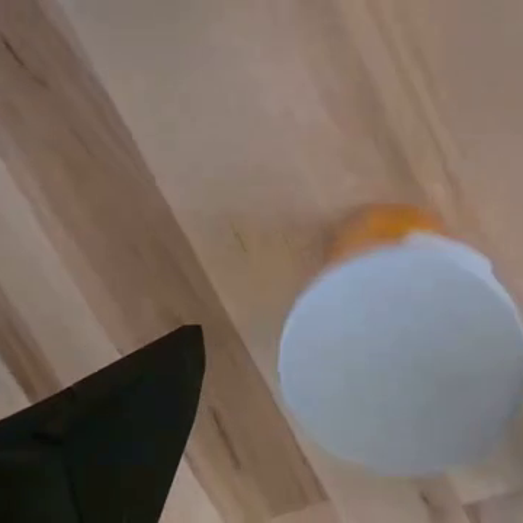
jaw tip to the bottle at (406,349) distance: 2.8 cm
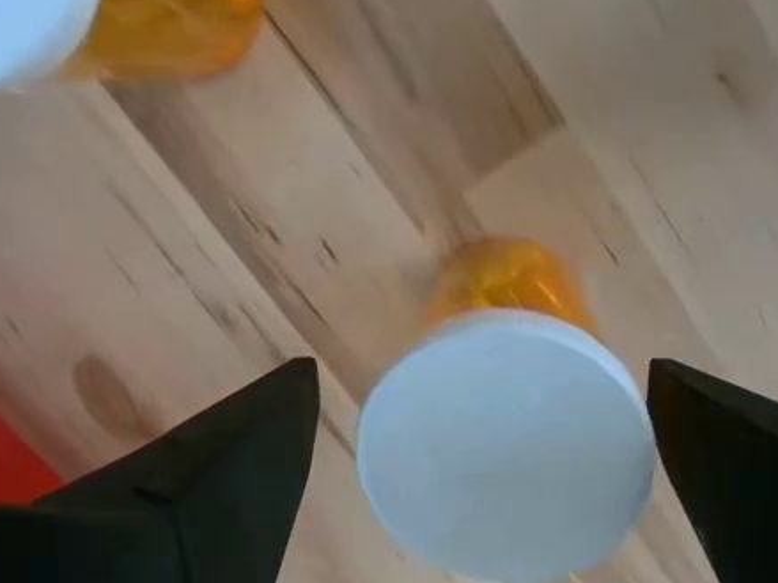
jaw tip to the white cap at (505,440) distance: 2.7 cm
